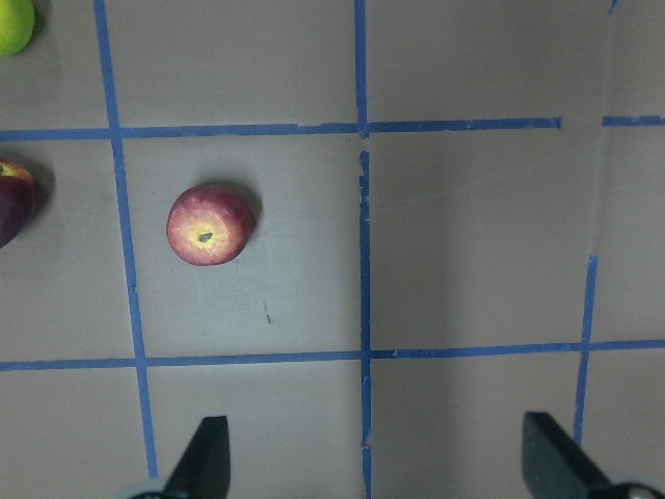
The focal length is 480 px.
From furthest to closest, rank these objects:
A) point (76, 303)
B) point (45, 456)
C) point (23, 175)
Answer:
point (45, 456) → point (76, 303) → point (23, 175)

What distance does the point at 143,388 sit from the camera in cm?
52.0

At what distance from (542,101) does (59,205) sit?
484mm

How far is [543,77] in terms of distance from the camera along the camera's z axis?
1.516 feet

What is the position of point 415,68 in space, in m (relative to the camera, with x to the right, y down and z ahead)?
(0.076, -0.174, 0.457)

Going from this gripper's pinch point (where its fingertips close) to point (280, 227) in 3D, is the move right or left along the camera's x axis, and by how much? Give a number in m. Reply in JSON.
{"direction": "left", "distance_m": 0.068}

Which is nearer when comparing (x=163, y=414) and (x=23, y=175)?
(x=23, y=175)

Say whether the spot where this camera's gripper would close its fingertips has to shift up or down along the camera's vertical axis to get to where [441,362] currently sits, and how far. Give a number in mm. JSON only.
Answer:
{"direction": "down", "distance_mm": 63}

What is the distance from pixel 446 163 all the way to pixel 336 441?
0.325 metres

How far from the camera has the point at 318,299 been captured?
0.504m

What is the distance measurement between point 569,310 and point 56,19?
1.907ft

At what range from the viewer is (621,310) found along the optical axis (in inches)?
20.33

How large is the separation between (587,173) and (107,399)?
55.6 cm

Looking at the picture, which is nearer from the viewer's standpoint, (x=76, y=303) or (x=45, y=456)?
(x=76, y=303)

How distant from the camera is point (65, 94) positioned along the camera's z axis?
0.454 m

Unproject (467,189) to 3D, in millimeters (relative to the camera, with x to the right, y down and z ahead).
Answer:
(132, -62, 484)

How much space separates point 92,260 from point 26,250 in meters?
0.066

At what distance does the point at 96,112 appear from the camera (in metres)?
0.458

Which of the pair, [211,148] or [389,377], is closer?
[211,148]

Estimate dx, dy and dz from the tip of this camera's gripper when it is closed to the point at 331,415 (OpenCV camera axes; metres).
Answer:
(-0.016, 0.124, 0.373)

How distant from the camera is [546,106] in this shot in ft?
1.536

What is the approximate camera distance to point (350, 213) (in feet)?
1.593

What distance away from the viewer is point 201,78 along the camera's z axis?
0.454 metres

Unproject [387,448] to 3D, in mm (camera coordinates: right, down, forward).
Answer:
(58, 223, 544)

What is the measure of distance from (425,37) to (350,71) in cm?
7.6

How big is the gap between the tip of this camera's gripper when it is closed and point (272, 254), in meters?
0.346

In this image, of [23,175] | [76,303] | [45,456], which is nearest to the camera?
[23,175]
